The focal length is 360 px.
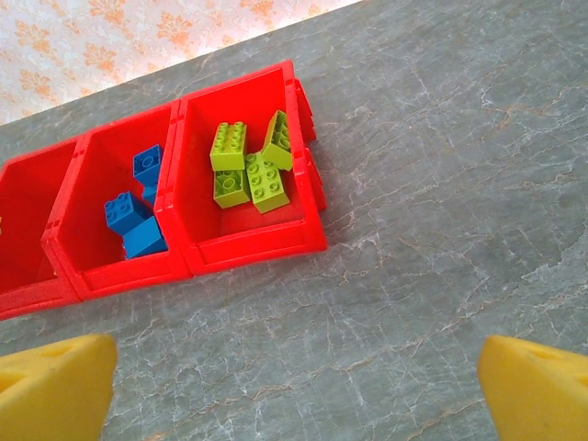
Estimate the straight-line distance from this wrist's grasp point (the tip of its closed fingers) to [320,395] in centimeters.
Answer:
18.9

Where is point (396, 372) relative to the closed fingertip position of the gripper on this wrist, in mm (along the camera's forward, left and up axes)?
(155, -68, -73)

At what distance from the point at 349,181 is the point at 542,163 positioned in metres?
0.160

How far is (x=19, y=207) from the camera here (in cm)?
41.7

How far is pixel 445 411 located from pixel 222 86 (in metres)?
0.330

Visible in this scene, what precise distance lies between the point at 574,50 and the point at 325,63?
0.254 m

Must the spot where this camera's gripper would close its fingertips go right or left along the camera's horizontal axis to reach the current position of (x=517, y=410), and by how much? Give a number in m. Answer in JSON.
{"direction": "right", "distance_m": 0.048}

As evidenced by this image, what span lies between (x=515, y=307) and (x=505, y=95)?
8.08 inches

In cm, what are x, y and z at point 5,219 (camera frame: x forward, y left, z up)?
(39.9, 32.7, -0.2)

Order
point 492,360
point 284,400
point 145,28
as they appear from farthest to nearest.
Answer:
1. point 145,28
2. point 284,400
3. point 492,360

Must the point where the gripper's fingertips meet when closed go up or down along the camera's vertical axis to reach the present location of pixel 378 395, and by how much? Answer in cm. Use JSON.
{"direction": "down", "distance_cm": 8.7}

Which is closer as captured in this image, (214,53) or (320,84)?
(320,84)

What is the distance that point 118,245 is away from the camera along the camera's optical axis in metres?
0.385

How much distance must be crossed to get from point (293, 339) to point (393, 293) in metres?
0.087

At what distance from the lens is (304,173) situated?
266 millimetres

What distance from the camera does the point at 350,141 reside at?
14.53 inches

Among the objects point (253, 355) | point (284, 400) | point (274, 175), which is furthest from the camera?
point (274, 175)

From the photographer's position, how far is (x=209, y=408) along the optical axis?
0.912 feet

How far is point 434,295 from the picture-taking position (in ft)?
0.876

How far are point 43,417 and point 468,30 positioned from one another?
47.4cm

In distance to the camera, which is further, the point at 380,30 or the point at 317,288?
the point at 380,30

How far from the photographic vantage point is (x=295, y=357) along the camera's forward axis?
10.89 inches

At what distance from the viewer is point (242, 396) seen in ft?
0.902

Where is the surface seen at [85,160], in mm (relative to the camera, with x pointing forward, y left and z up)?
(371, 220, 59)

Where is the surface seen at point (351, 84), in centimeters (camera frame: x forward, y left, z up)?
(41.3, -6.2, 15.4)

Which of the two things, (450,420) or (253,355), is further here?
(253,355)

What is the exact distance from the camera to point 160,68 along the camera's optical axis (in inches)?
23.11
